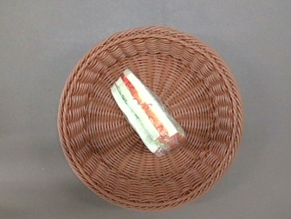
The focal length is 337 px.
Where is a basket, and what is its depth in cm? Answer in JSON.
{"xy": [93, 158], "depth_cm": 57.8}
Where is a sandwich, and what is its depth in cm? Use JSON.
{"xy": [145, 110], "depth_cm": 48.8}
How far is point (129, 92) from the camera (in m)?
0.516
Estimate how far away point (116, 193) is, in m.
0.567
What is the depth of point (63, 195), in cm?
61.2
